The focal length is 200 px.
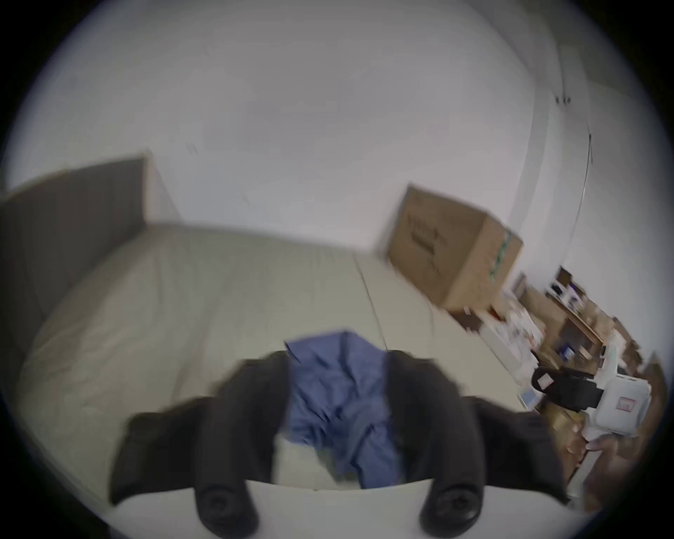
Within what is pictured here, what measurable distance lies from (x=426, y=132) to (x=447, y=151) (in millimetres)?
219

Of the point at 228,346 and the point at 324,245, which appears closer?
the point at 228,346

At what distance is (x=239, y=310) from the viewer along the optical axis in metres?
0.50

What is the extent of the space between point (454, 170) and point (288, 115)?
1.16 metres

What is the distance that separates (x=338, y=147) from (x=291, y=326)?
2.993ft

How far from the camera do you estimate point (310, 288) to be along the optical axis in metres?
0.72

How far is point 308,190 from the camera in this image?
1.01 metres

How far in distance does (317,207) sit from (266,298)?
66.0 cm

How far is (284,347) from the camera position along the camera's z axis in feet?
1.48

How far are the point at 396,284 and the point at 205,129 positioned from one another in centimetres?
127.1

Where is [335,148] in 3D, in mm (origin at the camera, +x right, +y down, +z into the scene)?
(-13, -646, 928)

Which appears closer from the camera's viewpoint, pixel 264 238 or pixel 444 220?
pixel 444 220

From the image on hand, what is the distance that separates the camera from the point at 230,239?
2.865 ft

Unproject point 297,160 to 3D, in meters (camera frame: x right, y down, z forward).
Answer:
(-0.204, -0.566, 0.910)

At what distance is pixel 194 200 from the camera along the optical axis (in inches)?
32.77

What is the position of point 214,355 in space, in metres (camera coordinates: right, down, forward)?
(-0.266, 0.185, 0.353)

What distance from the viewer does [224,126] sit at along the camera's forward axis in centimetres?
70.3

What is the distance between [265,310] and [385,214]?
97.2cm

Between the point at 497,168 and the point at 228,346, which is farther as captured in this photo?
the point at 497,168

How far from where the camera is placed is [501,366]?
607 millimetres

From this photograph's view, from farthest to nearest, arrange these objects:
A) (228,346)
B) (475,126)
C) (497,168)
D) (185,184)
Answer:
(497,168) > (475,126) > (185,184) > (228,346)

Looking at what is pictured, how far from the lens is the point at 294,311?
58.3 cm

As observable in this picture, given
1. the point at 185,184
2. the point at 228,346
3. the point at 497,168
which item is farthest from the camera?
the point at 497,168
